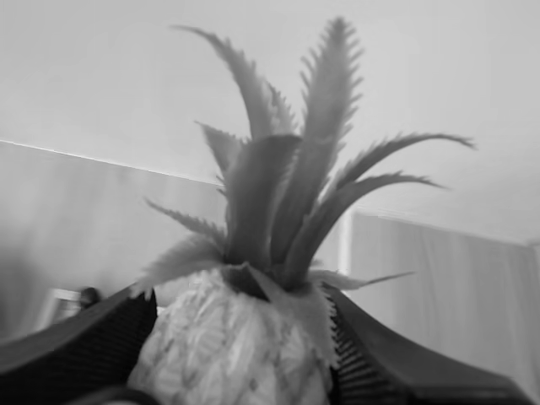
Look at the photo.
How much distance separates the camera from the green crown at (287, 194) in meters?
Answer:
0.091 meters
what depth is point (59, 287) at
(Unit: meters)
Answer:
0.329 meters
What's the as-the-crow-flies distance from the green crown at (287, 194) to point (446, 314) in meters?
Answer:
0.380 meters
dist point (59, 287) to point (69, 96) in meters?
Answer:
0.189 meters
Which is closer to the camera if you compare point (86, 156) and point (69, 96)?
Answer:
Point (69, 96)
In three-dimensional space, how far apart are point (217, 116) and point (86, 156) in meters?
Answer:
0.206 meters
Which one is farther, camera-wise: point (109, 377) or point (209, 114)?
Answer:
Point (209, 114)
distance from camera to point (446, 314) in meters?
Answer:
0.384 meters
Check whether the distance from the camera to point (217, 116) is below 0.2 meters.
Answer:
No
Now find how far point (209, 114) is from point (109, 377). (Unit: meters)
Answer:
0.217 meters
